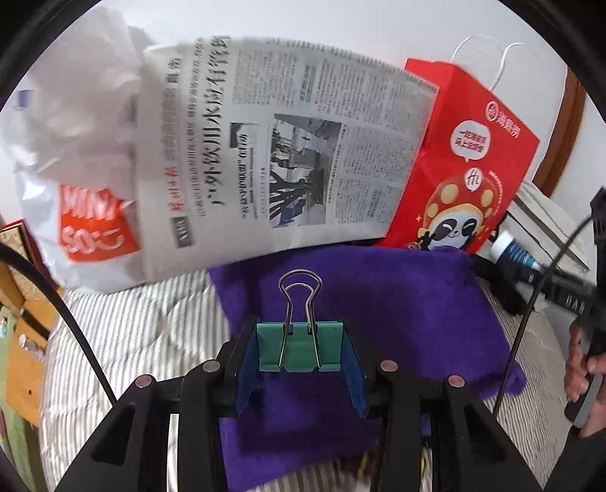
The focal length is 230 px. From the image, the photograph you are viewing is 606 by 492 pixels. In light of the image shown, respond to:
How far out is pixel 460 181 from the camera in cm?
22.5

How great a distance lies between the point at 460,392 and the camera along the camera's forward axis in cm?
5.5

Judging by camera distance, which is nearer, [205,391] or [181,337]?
[205,391]

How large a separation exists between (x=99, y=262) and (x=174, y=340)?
105 mm

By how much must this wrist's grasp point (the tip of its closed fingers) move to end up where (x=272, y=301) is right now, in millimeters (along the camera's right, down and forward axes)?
(-27, 5, 102)

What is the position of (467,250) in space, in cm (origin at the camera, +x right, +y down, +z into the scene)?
(29.5, -2.1, 32.7)

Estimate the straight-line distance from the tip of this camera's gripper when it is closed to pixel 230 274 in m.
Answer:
0.11

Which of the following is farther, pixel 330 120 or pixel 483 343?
pixel 483 343

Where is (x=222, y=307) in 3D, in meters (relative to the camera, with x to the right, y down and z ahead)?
(-0.065, 0.038, 0.189)

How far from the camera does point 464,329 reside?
24.4cm

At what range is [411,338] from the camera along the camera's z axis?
0.747 ft

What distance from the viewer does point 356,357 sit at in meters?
0.08

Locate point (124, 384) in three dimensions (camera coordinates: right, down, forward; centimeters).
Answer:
(-16.3, 11.4, 14.8)

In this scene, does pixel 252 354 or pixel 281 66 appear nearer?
pixel 252 354

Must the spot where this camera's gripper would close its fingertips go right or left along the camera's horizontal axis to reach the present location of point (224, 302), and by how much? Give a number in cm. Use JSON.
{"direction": "left", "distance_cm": 6.5}

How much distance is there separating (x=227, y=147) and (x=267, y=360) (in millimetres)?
155

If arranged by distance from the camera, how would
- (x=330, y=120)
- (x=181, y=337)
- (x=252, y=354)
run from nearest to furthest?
(x=252, y=354)
(x=330, y=120)
(x=181, y=337)

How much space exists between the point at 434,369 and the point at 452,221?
0.633ft

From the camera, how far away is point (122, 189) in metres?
0.11

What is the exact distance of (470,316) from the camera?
0.26m

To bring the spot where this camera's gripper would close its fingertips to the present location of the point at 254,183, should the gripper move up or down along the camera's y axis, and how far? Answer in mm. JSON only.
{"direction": "up", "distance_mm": 101}

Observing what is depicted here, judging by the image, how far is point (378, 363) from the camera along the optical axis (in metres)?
0.07

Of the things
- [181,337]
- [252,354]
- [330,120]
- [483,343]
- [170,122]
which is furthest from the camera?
[483,343]

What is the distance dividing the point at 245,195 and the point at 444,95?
218mm

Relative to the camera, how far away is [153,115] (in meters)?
0.12

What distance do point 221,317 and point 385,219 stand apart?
21.4cm

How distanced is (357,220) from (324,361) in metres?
0.18
